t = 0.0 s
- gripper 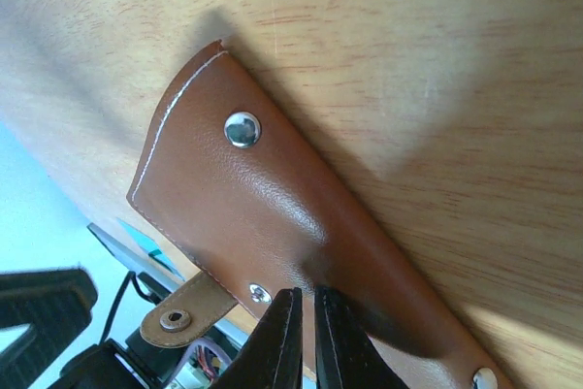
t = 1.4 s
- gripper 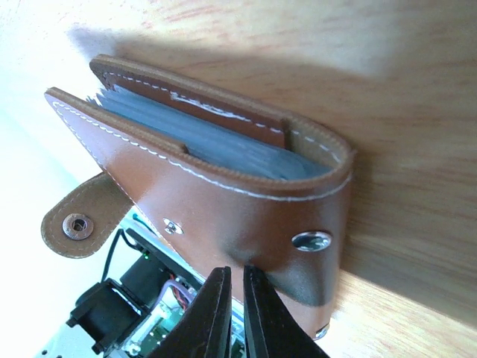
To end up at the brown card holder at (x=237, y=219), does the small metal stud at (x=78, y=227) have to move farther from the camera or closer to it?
Closer.
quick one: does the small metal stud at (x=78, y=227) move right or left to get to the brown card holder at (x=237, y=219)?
Right.
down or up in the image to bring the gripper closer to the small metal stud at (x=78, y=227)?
Up.
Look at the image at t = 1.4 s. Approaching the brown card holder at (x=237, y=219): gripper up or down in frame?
Up.
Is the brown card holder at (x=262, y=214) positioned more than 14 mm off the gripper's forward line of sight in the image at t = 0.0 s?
Yes.
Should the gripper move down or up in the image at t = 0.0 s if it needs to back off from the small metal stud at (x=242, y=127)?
Down.
